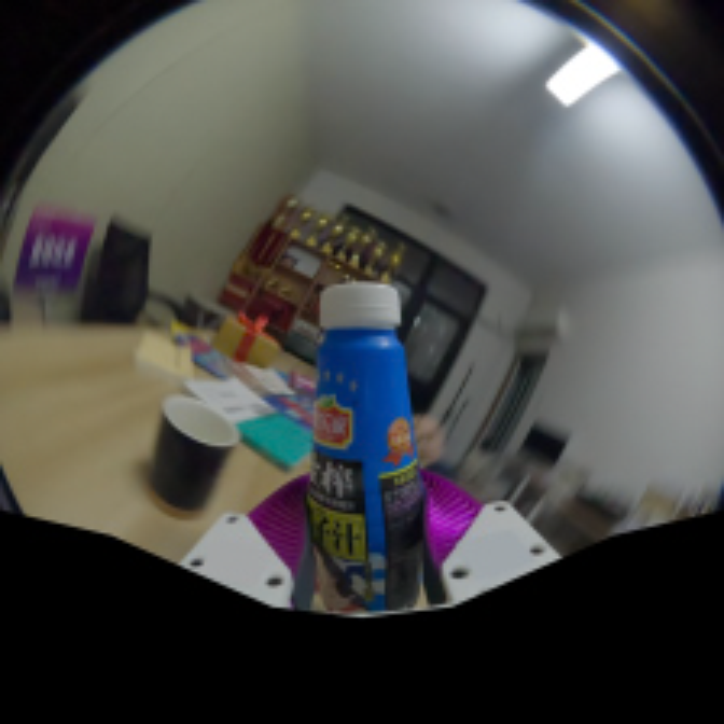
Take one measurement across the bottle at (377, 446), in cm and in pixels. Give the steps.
True span ~ 3.6 cm
Endpoints: (315, 446), (415, 446)
Span in pixels = 415 - 315 = 100 px
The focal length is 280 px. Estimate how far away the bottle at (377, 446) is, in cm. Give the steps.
Depth = focal length * true span / span in pixels = 280 * 3.6 / 100 = 10.1 cm
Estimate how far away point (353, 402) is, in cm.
9.3
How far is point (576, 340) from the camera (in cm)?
247.9
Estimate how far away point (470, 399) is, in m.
3.880
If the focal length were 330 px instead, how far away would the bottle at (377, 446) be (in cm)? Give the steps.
Depth = focal length * true span / span in pixels = 330 * 3.6 / 100 = 11.9 cm
